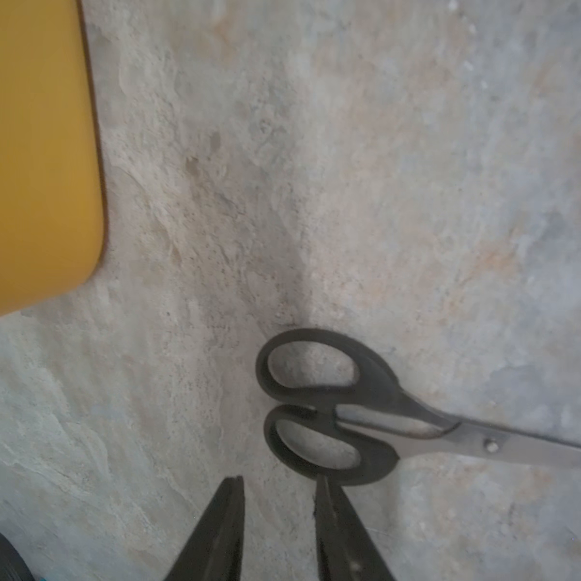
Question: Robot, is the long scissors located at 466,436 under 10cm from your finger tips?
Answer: yes

